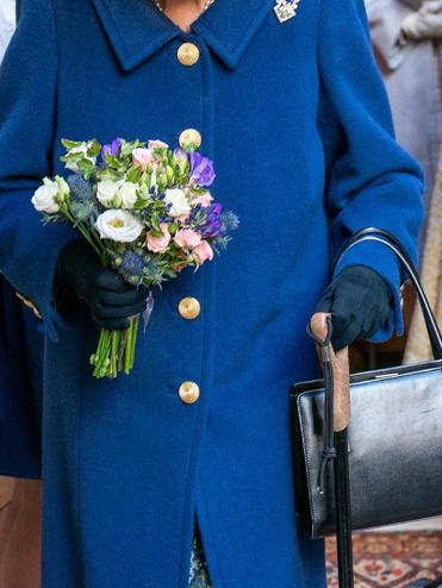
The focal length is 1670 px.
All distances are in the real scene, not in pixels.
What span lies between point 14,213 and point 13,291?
28.9 inches

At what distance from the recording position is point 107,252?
7.16 feet

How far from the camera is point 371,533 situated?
4621 millimetres

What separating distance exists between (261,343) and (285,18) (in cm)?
46

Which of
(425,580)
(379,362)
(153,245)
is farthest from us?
(379,362)

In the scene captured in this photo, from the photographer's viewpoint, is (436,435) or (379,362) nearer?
(436,435)

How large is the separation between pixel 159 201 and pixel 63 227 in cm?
34

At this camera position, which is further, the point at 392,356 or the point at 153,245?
the point at 392,356

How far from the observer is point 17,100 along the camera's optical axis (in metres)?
2.45

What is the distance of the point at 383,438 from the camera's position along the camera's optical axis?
2412 millimetres

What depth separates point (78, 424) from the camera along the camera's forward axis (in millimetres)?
2455

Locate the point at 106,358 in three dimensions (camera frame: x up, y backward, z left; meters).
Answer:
(-0.09, -2.29, 0.16)

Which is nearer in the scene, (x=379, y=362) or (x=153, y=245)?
(x=153, y=245)

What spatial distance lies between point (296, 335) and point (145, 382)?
0.75 feet

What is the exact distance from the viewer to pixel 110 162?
2.13 meters

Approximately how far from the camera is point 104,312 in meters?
2.21

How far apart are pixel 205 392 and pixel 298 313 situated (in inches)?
7.4

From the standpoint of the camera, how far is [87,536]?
2434 millimetres

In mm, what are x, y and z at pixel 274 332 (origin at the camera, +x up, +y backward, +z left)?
(-56, -2396, -77)

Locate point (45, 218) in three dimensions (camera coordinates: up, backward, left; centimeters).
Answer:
(10, -225, 24)

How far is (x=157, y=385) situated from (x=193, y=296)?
5.4 inches

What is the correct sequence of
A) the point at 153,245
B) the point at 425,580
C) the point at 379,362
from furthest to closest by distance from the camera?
the point at 379,362 > the point at 425,580 > the point at 153,245

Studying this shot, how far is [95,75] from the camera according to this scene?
7.88 feet
